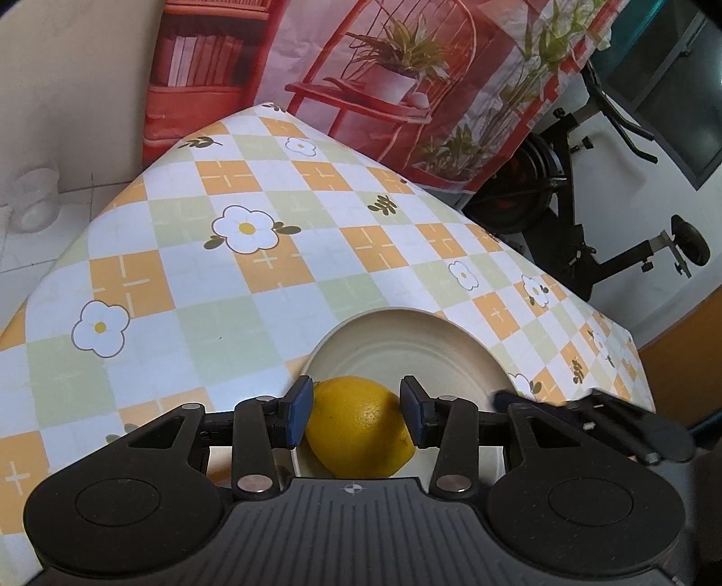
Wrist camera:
- Depth of the cream plate near [406, 334] from the viewer?
[A] 782 mm [B] 1373 mm [C] 446 mm [D] 254 mm
- D
- which is deeper the point at [300, 357] or the point at [319, 191]
[A] the point at [319, 191] [B] the point at [300, 357]
- A
- How far back from the lens is the point at [531, 95]?
[A] 1418 mm [B] 889 mm [C] 3610 mm [D] 2263 mm
- B
- Please tell me the depth of the point at [410, 167] as seen from the camera.
[A] 356 mm [B] 212 mm [C] 600 mm [D] 1009 mm
- D
- camera to the point at [442, 57] distance pls
[A] 1436 mm [B] 971 mm [C] 657 mm [D] 444 mm
- C
